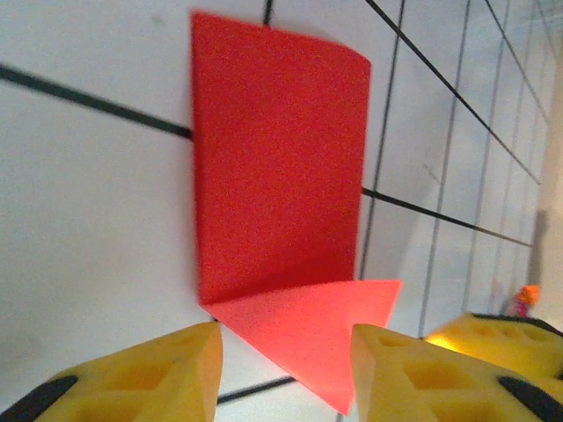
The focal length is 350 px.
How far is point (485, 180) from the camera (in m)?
0.354
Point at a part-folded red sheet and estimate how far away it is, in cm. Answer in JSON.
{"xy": [280, 97], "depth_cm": 14.7}
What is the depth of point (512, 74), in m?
0.389
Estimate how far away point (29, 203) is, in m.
0.090
